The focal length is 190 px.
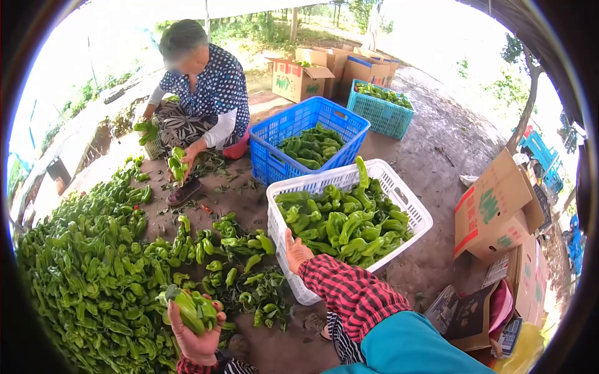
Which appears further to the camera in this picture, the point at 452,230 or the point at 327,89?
the point at 327,89

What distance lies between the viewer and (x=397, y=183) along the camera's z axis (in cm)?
83.1

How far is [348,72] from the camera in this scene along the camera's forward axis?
169.0 centimetres

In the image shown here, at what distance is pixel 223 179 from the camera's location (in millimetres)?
1069

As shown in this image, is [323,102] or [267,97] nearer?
[323,102]

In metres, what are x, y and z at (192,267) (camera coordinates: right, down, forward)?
(-0.492, 0.365, 0.731)

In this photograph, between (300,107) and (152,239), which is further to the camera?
(300,107)

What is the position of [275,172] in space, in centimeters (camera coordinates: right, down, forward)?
(-11.3, -7.5, 92.0)

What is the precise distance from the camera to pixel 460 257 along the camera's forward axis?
0.832 metres

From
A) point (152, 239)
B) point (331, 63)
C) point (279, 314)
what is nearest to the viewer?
point (279, 314)

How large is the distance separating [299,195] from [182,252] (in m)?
0.606

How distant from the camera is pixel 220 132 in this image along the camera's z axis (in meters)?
0.758

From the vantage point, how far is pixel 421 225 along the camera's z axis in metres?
0.726

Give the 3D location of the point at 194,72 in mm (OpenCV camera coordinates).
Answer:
(-446, -496, 618)

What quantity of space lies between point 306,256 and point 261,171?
0.612 metres

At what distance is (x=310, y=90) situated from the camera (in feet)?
5.467

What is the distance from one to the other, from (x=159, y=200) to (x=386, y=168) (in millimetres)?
1281

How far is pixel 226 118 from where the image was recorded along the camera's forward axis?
75.7cm

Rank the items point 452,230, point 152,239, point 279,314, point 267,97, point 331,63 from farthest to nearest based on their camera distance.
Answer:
point 267,97 → point 331,63 → point 452,230 → point 152,239 → point 279,314

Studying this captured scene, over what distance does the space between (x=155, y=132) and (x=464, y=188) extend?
2.318 metres

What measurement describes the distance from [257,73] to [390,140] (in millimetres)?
3492

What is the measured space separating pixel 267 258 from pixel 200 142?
0.577m

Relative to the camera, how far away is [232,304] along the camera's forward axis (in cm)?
66.7
